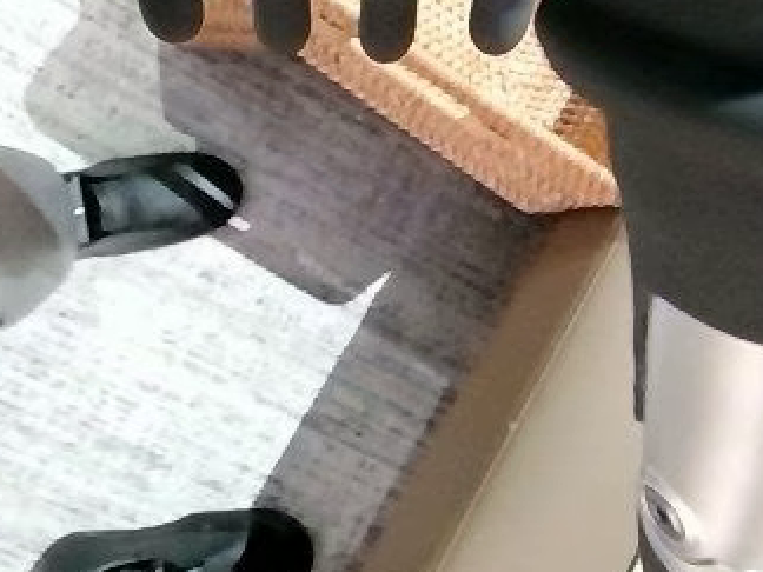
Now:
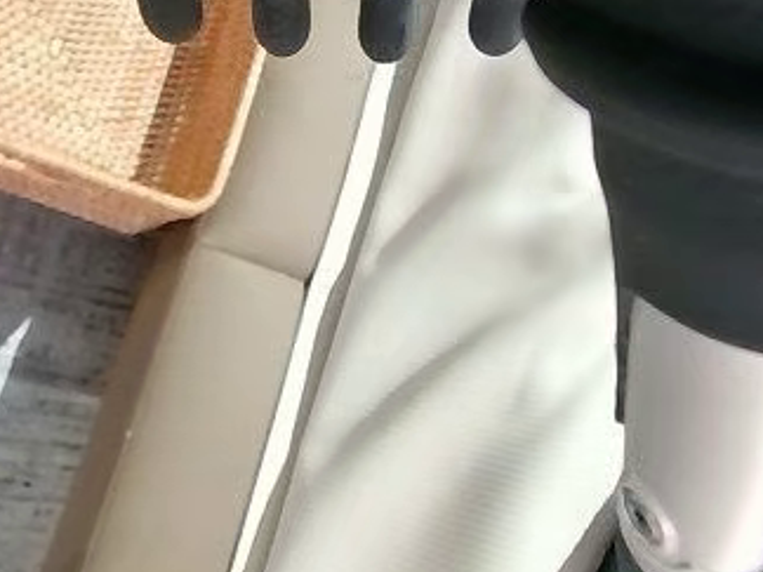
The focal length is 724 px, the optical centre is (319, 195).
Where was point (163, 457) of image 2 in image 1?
[553, 462]
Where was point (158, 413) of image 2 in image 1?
[554, 412]
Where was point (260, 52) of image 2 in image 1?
hidden
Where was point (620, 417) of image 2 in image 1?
on the gripper
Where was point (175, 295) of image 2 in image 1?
[590, 288]
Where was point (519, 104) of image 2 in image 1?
out of view
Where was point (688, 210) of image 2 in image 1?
on the gripper
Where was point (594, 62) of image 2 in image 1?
on the gripper
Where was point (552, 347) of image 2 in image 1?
out of view
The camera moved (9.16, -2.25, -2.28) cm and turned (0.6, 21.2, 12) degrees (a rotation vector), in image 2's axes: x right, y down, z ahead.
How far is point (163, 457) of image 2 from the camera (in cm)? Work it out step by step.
Same point in image 1: (553, 462)
Lens distortion: small
Corrected for the turn = (553, 462) rotated by (-0.6, -21.2, -12) degrees = (327, 430)
Parallax in x = 327 − 163 = 164 px
Pixels from centre = 327 − 319 = 8 px
Depth = (focal length × move right − pixels from centre × move ahead) ÷ parallax = (724 × 9.16 − 8 × (-2.28)) ÷ 164 = (6631.84 − (-18.24)) ÷ 164 = 6650.08 ÷ 164 = 40.5 cm
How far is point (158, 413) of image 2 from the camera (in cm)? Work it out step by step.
Same point in image 1: (554, 412)
Lens distortion: small
Corrected for the turn = (554, 412) rotated by (-0.6, -21.2, -12) degrees = (319, 384)
Parallax in x = 319 − 158 = 161 px
Pixels from centre = 319 − 319 = 0 px
Depth = (focal length × move right − pixels from centre × move ahead) ÷ parallax = (724 × 9.16 − 0 × (-2.28)) ÷ 161 = (6631.84 − 0) ÷ 161 = 6631.84 ÷ 161 = 41.2 cm
